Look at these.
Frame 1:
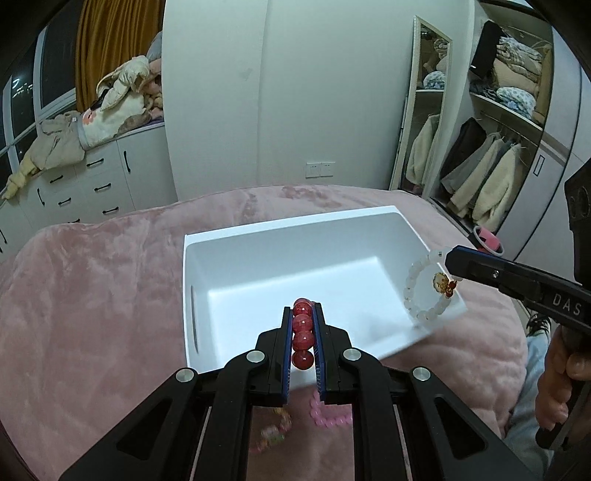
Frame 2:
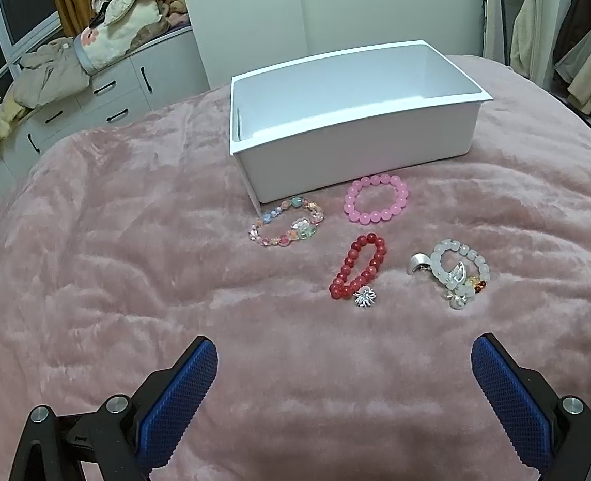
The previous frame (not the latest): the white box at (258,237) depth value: 258 mm
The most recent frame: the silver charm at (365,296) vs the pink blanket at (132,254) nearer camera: The silver charm
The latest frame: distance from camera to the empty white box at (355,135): 310 mm
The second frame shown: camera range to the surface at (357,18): 1024 mm
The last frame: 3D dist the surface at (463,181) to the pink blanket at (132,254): 398 mm
